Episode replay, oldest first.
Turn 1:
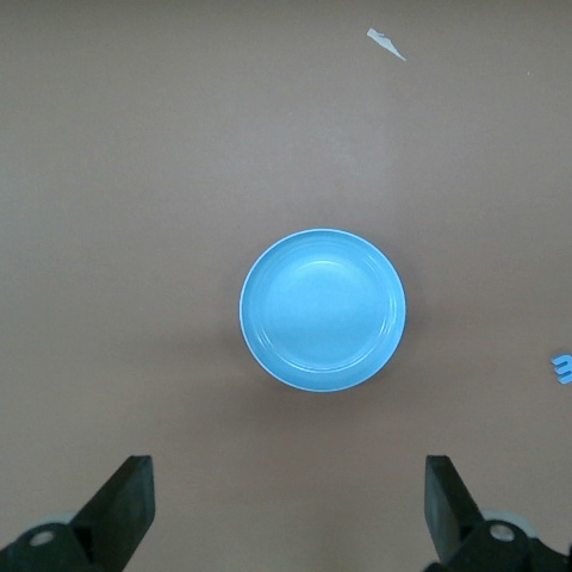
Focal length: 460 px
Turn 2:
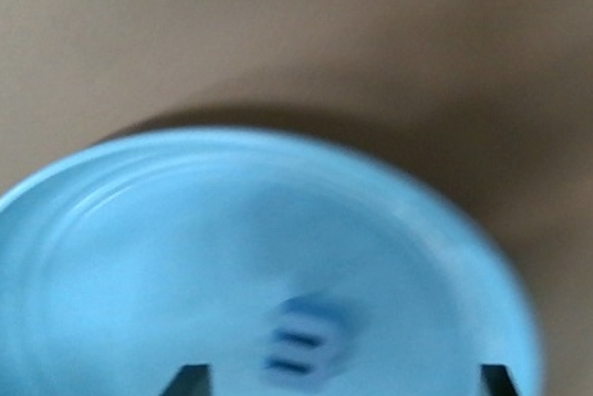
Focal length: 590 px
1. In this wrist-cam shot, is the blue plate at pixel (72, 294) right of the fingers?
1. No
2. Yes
1
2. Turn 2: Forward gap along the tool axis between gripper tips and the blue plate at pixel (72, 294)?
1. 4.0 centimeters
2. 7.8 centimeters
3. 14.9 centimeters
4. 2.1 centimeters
1
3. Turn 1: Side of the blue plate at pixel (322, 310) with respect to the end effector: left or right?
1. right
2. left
1
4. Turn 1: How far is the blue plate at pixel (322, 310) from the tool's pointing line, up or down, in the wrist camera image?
Up 0.3 centimeters.
